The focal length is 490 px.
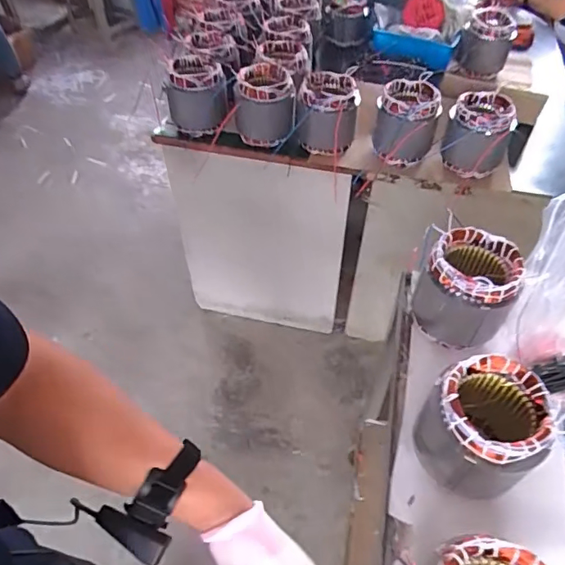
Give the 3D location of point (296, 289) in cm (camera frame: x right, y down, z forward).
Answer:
(5.2, 2.8, 183.2)

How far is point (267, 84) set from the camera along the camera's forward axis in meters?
1.30

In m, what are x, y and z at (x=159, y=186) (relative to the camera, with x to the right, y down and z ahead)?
(-0.646, -0.503, 2.613)

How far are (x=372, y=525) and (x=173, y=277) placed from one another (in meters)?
1.32

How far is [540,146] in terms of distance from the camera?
1.50 metres

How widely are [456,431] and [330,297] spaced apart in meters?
1.23

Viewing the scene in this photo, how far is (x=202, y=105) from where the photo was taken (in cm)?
136.7

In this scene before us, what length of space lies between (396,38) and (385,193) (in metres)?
0.70

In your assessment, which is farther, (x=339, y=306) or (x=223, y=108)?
(x=339, y=306)

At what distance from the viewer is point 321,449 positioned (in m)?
1.59

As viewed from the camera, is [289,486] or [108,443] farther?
[289,486]

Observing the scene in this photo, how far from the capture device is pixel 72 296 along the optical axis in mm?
2347

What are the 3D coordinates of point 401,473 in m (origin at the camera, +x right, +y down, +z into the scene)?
(0.176, 0.282, 0.697)

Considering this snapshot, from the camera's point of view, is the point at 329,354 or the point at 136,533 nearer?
the point at 136,533

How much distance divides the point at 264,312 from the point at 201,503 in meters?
1.49

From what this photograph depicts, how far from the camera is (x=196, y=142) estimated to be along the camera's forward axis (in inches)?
55.62

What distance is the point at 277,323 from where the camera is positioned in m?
1.96

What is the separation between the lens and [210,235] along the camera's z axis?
1.74m

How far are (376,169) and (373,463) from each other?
0.82 metres

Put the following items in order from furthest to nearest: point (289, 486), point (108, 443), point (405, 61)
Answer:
point (405, 61) > point (289, 486) > point (108, 443)

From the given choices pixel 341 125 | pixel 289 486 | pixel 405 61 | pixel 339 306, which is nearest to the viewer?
pixel 341 125

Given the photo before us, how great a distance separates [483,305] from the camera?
0.75 meters

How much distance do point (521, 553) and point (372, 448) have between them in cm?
94.0
